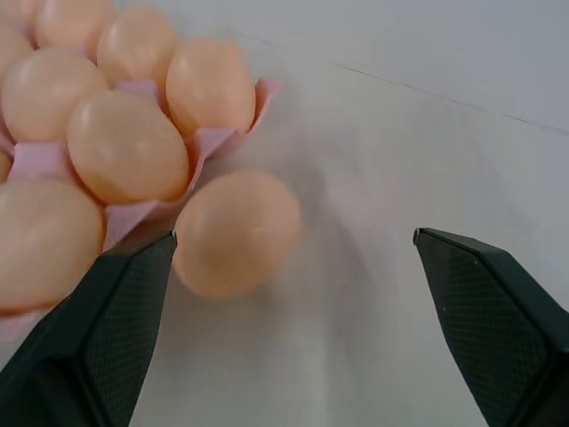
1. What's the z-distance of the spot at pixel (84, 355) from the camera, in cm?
I'd say 5 cm.
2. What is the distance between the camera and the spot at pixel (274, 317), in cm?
13 cm.
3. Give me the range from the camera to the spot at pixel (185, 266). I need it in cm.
It's about 12 cm away.
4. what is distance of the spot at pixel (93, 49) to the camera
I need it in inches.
The spot at pixel (93, 49) sits about 7 in away.
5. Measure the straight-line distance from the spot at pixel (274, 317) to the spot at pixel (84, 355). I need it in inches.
About 3 in.
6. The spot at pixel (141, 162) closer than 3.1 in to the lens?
no
